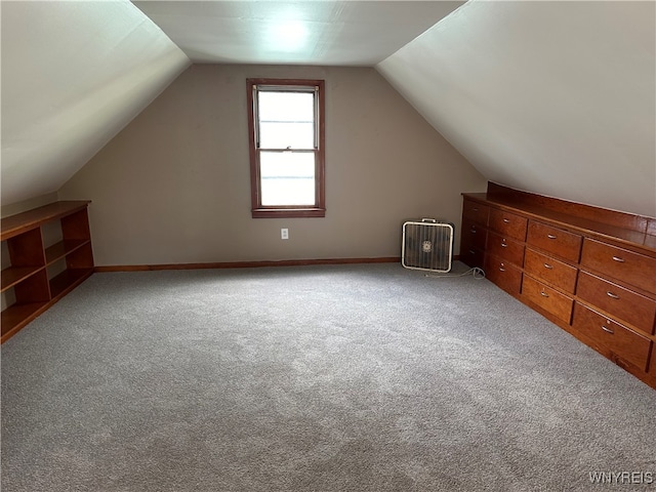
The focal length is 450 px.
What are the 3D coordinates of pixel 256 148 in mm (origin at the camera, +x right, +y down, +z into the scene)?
(-696, -956, 4406)

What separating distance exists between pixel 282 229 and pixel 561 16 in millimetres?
3174

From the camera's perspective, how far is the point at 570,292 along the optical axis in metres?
3.08

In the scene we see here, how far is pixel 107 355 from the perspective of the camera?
2.79 metres

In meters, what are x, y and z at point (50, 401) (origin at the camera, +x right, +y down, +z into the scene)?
(-1.41, 0.79, 2.29)

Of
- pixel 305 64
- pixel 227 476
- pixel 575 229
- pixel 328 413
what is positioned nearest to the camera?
pixel 227 476

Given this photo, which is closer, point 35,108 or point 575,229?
point 35,108

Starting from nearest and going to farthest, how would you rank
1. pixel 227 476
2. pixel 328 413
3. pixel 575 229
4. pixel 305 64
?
pixel 227 476 < pixel 328 413 < pixel 575 229 < pixel 305 64

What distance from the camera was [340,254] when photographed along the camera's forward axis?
187 inches

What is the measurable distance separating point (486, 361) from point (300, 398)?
1.16m

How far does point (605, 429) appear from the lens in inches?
81.3

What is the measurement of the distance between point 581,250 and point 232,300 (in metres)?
2.60

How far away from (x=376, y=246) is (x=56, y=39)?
340cm

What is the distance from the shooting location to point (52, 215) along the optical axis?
3535 millimetres

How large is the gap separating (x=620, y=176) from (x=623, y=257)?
0.47m

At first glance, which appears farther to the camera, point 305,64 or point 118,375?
point 305,64

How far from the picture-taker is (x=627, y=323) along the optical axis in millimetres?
2590

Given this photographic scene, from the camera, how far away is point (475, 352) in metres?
2.82

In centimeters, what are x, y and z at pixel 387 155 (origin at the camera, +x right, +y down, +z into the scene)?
(61, -92, 457)

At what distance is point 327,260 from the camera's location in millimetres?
4742

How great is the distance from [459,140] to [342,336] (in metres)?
2.32

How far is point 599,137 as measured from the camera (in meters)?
2.44

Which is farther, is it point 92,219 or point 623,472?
point 92,219
